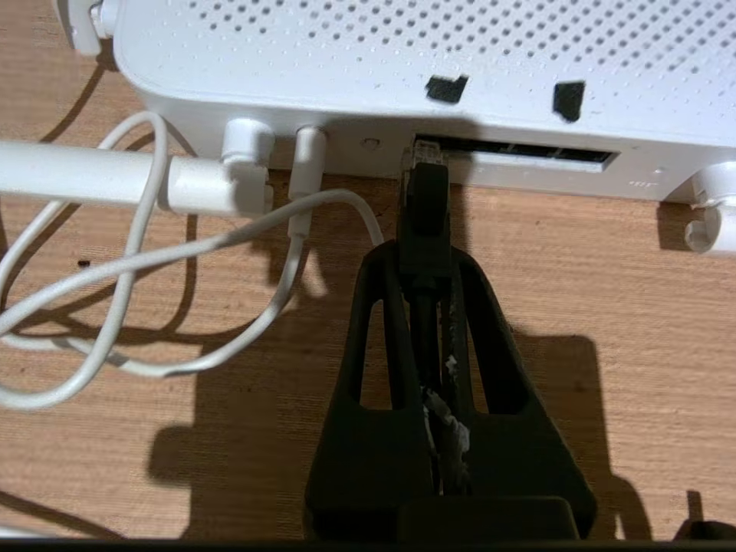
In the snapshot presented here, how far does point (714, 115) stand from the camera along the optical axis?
0.12m

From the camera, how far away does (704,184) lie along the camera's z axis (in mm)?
131

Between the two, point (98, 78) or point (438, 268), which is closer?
point (438, 268)

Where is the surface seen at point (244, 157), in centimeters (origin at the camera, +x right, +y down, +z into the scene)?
(-3.1, -3.0, 12.5)

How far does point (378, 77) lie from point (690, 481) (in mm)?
134

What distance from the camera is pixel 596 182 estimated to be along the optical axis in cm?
14.3

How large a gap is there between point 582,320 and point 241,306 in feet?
0.32

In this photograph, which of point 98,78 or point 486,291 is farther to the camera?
point 98,78

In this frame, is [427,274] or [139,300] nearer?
[427,274]

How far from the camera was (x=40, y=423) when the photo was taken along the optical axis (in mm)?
131

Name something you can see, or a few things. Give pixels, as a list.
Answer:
- clear connector (423, 154)

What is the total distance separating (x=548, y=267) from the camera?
0.484ft

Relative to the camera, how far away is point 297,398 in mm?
134

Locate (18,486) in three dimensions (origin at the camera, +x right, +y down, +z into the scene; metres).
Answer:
(-0.089, 0.054, 0.126)

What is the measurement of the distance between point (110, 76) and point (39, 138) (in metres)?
0.03

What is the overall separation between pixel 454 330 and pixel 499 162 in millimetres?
60

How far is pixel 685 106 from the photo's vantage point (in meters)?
0.12

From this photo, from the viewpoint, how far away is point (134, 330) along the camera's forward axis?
139 millimetres
